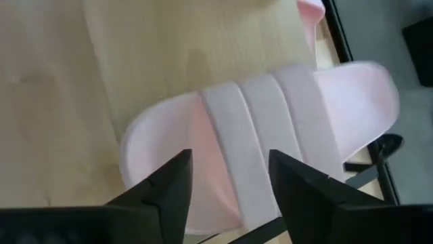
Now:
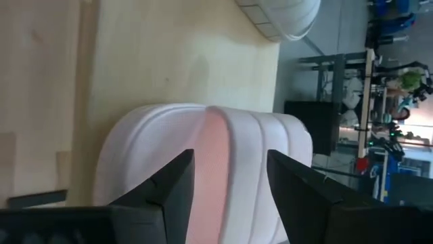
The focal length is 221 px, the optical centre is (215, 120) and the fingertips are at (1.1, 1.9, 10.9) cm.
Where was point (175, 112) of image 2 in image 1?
[164, 108]
